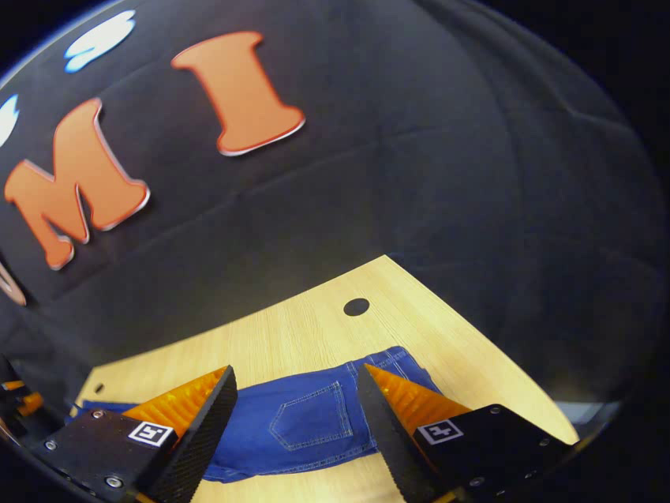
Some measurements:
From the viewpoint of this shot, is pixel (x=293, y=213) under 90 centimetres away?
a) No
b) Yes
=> b
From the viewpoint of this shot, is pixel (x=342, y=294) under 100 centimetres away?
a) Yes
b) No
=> a
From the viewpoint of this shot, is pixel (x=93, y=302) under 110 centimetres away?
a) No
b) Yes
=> b
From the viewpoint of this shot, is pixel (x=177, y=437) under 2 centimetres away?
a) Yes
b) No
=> b
